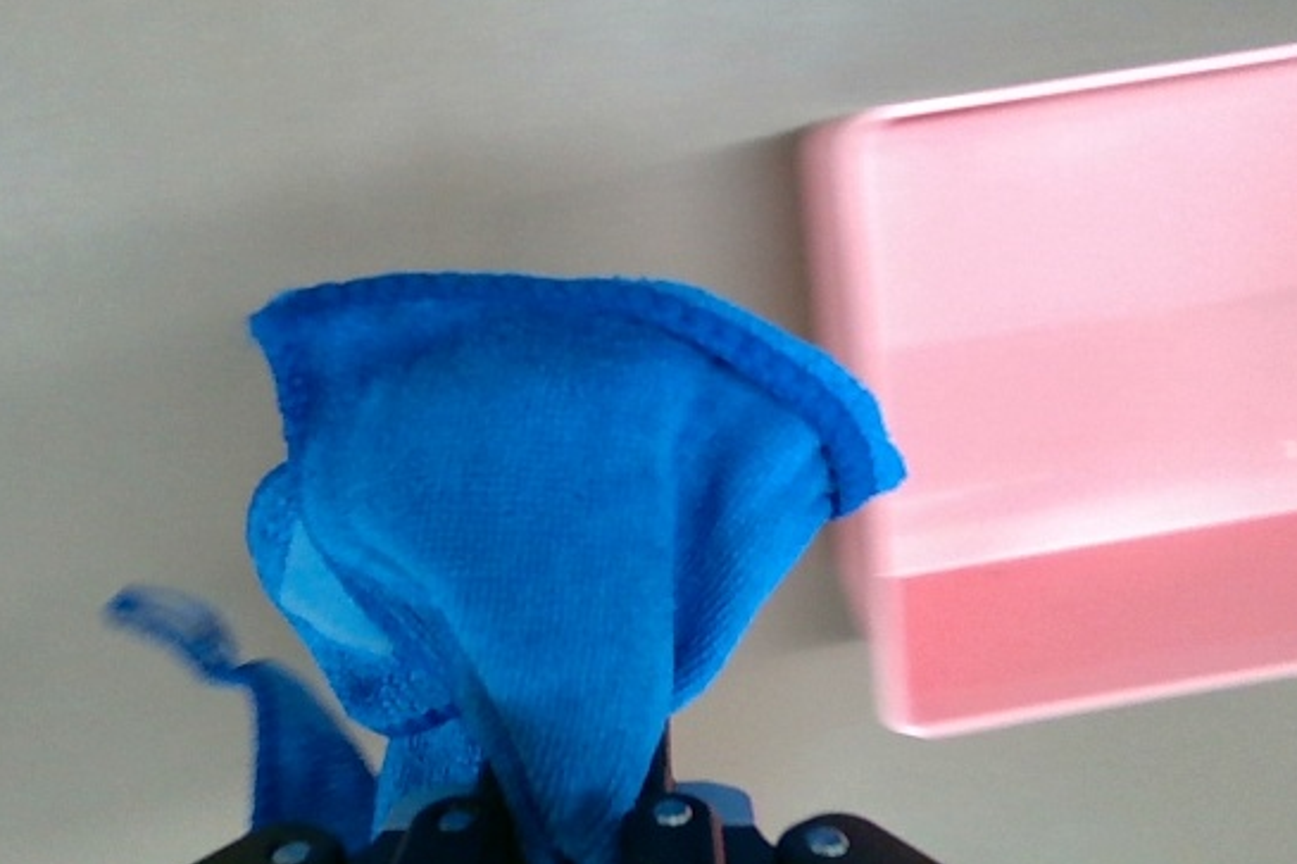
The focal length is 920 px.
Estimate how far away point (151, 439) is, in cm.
40.3
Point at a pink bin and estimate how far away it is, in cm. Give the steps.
Location: (1107, 293)
Opposite edges: (1088, 79), (1181, 690)
Apparent size = √((1181 - 1088)² + (690 - 79)²) = 618 px
Physical size ≈ 25.2 cm
Depth = focal length × physical size / apparent size = 920 × 25.2 / 618 = 37.5 cm
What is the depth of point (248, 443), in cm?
40.6
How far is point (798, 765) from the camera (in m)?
0.487
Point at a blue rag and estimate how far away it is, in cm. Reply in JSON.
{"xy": [548, 491], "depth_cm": 15.4}
